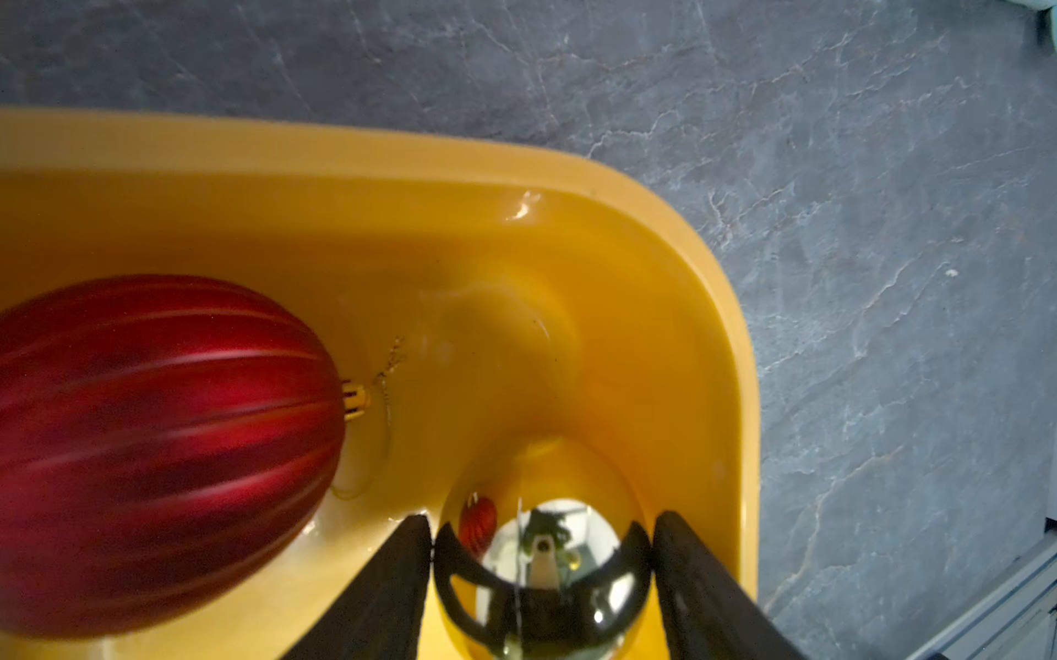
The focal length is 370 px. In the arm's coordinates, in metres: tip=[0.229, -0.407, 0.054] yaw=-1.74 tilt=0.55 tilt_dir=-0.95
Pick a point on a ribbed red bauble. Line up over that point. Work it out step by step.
Ribbed red bauble: at (160, 451)
Going straight down, the gripper lands at: (533, 534)
Error right in the image ≈ -0.067 m
Error up in the image ≈ 0.036 m
Image right, in the arm's axes = (cos(yaw), sin(yaw)) = (cos(-1.74), sin(-1.74)) = (-0.168, -0.986)
Image up, in the arm's axes = (-sin(yaw), cos(yaw)) = (0.986, -0.168)
Move = error right × image right + error up × image up = -0.067 × (-0.168, -0.986) + 0.036 × (0.986, -0.168) = (0.047, 0.060) m
Target = tip + move = (0.229, -0.407) + (0.047, 0.060) = (0.276, -0.347) m
Distance to move = √(0.047² + 0.060²) = 0.076 m
Lined up before moving (within 0.02 m)? 0.076 ≥ 0.02, so no
